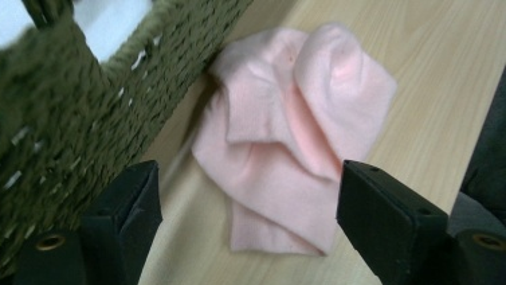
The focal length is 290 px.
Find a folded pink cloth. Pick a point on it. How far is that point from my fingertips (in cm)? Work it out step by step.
Where the fingertips would meet: pixel (246, 180), depth ≈ 11.4 cm
Folded pink cloth: pixel (286, 141), depth ≈ 14.1 cm
Forward = object depth - fingertip depth = 14.1 - 11.4 = 2.7 cm
Right of the fingertips ≈ 2.2 cm
Down from the fingertips ≈ -1.7 cm
Straight-line distance = √(forward² + right² + down²) = √(2.7² + 2.2² + (-1.7)²) = 3.9 cm
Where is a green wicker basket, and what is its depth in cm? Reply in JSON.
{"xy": [24, 128], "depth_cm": 6.9}
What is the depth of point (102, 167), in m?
0.122
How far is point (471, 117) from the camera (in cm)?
19.1
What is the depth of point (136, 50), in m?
0.097
